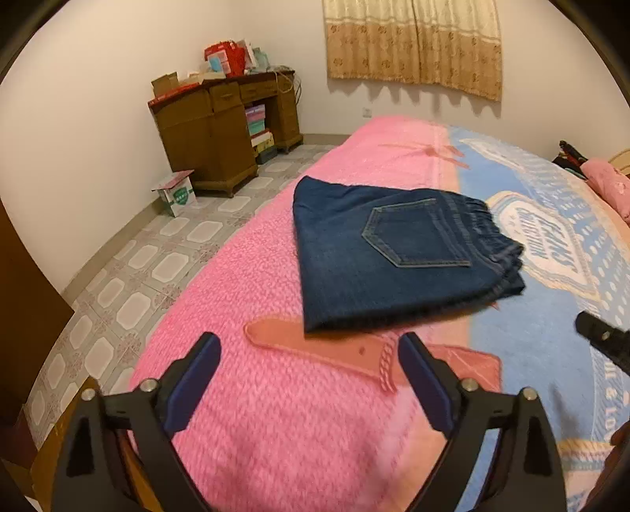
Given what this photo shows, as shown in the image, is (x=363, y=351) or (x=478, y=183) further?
(x=478, y=183)

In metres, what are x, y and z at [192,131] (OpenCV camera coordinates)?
(-0.746, -0.885, 1.239)

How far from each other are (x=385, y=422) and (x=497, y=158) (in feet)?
3.128

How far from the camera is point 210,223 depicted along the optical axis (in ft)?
4.307

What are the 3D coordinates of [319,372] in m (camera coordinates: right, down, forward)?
(0.009, 0.092, 0.201)

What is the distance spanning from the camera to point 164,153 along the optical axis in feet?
4.712

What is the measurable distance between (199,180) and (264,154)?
0.632 m

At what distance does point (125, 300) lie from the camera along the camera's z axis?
3.118 ft

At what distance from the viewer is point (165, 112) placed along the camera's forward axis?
46.42 inches

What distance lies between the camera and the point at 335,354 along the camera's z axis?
8.29 inches

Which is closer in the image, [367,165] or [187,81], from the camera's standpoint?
[367,165]

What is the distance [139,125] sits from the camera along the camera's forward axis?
1153 mm

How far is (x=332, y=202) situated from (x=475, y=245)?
21.8 cm

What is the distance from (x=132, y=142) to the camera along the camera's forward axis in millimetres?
1167

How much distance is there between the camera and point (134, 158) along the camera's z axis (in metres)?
1.222

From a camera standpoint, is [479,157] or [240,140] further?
[240,140]

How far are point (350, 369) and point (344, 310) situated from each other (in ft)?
0.180

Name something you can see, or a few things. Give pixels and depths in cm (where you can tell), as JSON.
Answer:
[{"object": "small box", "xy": [177, 193], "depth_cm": 139.4}, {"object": "wooden desk", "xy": [225, 130], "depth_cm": 128.0}, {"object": "pink pillow", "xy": [606, 185]}]
